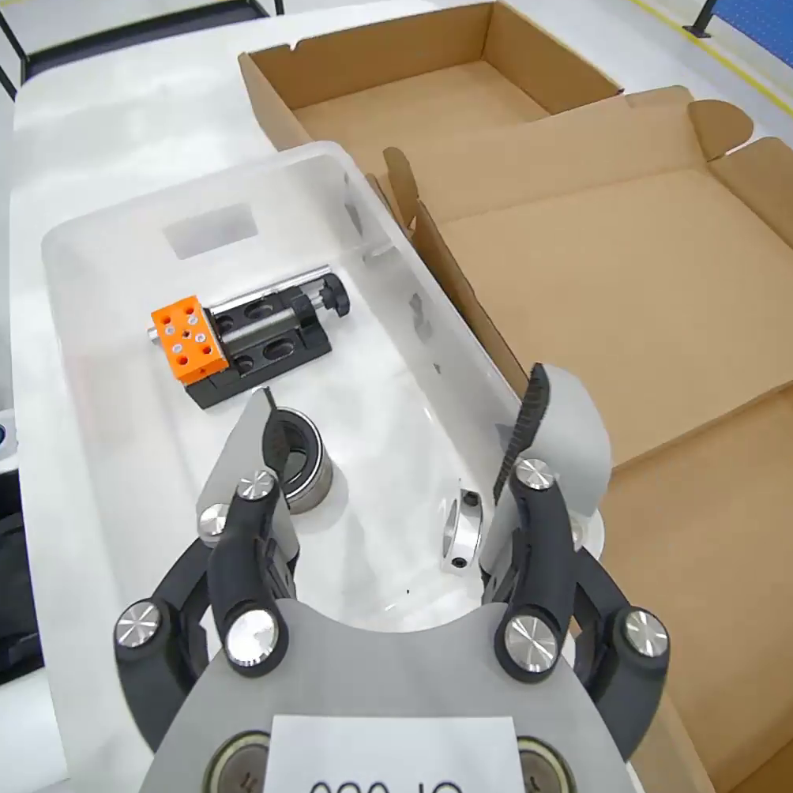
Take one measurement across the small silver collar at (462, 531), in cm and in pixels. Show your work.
Actual span ≈ 5.1 cm
Opposite edges: (456, 572), (469, 490)
Apparent span = √((469 - 456)² + (572 - 490)²) = 83 px
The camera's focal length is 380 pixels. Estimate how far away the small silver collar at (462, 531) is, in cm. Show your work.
Depth = focal length · actual span / apparent span = 380 · 5.1 / 83 = 23.3 cm
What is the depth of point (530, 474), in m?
0.088
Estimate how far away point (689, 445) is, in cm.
28.6
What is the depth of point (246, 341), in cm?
27.8
